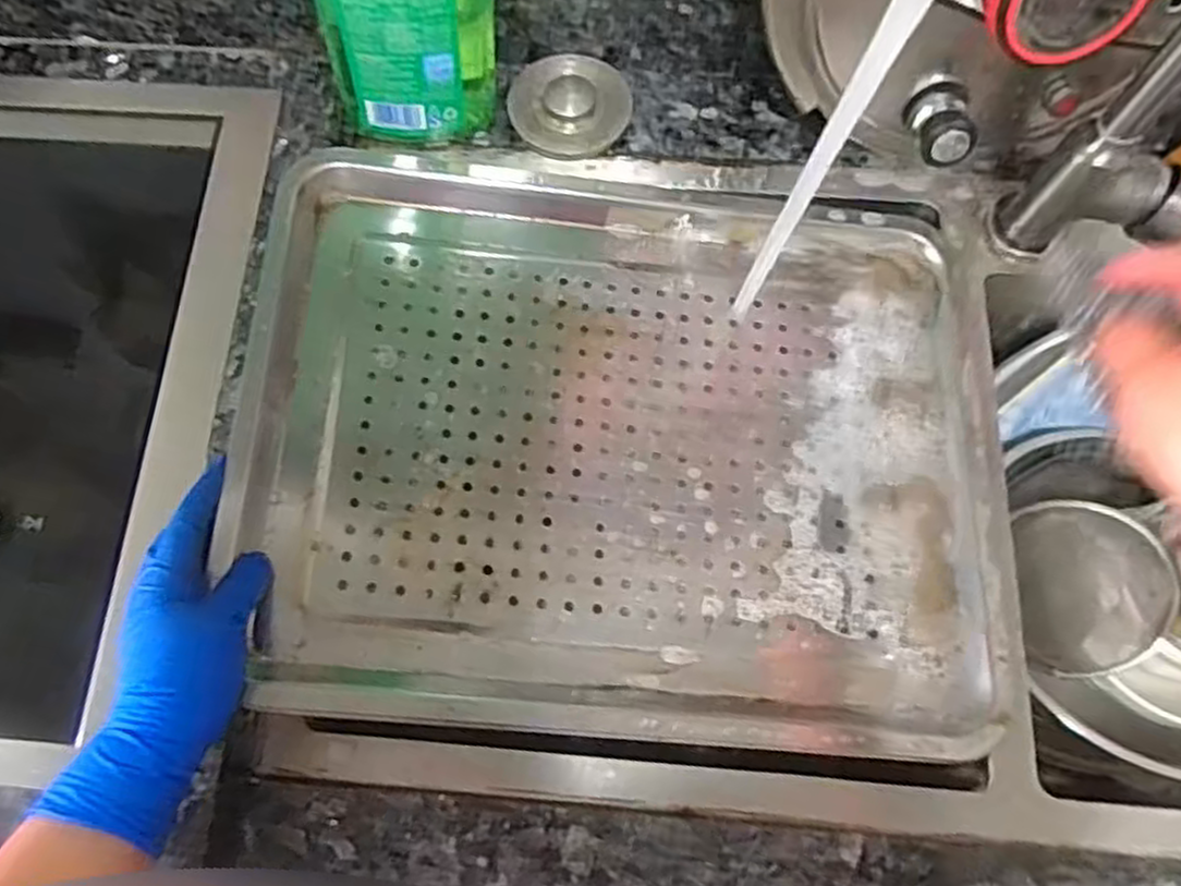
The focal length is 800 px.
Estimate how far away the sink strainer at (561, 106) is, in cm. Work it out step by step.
Opposite edges: (505, 104), (633, 104)
Actual size: about 8.9 cm
Apparent size = 633 - 505 = 128 px
Distance = focal length * actual size / apparent size = 800 * 8.9 / 128 = 55.6 cm
